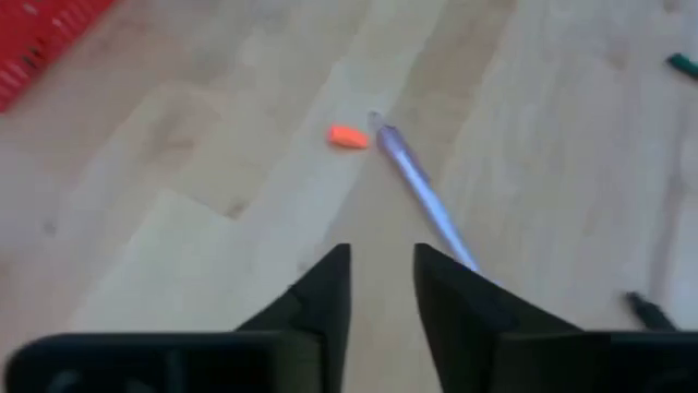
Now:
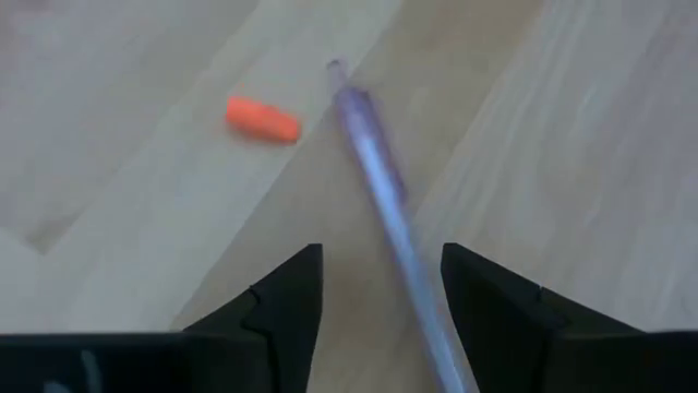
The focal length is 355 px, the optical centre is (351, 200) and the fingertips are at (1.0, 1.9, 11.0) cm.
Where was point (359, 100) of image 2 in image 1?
[391, 131]
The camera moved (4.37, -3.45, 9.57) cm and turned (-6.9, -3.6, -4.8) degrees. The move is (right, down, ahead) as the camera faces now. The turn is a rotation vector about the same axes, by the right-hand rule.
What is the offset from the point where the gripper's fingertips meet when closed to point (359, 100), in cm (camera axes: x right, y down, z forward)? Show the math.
Match in image 1: (391, 131)
Lens distortion: small
With the camera's turn undone = (391, 131) rotated by (6.9, 3.6, 4.8) degrees = (423, 89)
Shift in x = 423 - 359 = 64 px
Pixels from centre = 423 - 351 = 72 px
Depth = (focal length * move right - pixels from centre * move ahead) / shift = (355 * 4.37 - 72 * 9.57) / 64 = (1551.35 - 689.04) / 64 = 862.31 / 64 = 13.5 cm
Right of the camera = (x - centre x) * depth / focal length = (359 - 351) * 13.5 / 355 = 0.3 cm
Down from the camera = (y - centre y) * depth / focal length = (100 - 200) * 13.5 / 355 = -3.8 cm
Offset = (right, down, depth) - fingertips = (0.3, -3.8, 13.5) - (1.0, 1.9, 11.0) = (-0.7, -5.7, 2.5) cm
Between the fingers? no
